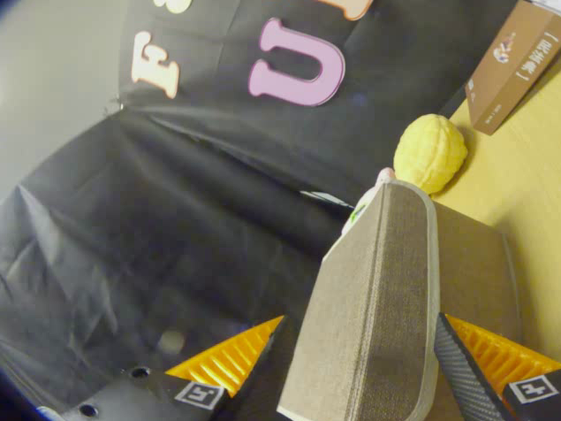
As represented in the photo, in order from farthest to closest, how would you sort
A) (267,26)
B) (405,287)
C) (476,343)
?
(267,26)
(405,287)
(476,343)

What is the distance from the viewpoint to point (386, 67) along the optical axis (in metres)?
0.718

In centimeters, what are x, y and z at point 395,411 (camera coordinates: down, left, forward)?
(13.1, -5.2, 11.6)

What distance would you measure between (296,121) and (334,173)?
0.284 meters

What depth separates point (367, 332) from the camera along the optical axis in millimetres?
156

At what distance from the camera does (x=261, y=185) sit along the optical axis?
1111 millimetres

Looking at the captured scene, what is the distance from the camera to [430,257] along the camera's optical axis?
0.202 meters

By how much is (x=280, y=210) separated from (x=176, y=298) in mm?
510

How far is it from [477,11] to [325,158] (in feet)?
2.651

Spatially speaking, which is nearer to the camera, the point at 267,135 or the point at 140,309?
the point at 140,309

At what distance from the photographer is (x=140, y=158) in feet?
3.685

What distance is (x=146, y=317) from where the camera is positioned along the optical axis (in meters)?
0.742

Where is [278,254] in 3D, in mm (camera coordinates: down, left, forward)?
(160, 10, 932)

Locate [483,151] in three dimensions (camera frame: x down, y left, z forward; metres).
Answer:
(-0.119, -0.336, 0.394)

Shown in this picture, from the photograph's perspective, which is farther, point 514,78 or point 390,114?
point 390,114

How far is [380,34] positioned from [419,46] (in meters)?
0.118

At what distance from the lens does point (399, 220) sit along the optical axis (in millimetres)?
225

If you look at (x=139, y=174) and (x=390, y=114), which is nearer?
(x=390, y=114)

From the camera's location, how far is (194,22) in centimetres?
80.5

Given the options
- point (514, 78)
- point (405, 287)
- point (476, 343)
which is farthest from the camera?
point (514, 78)

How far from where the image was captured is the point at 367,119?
895 millimetres

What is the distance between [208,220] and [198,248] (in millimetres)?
123

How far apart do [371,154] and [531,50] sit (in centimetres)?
76.8
